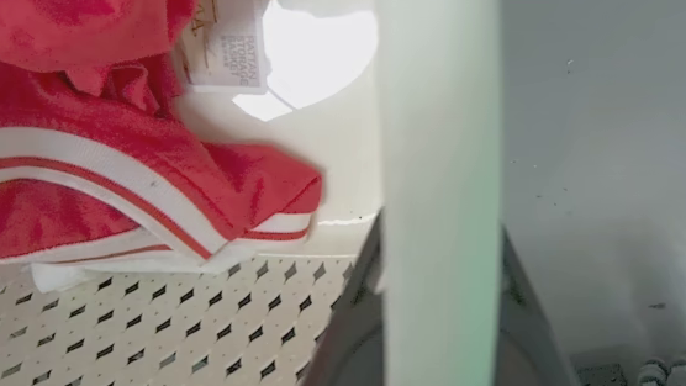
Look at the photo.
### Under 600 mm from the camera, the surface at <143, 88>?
yes

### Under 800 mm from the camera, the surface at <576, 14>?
yes

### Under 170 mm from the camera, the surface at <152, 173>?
no

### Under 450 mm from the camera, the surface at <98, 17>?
yes

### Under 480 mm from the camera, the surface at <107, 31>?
yes

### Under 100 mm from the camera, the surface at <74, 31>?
no

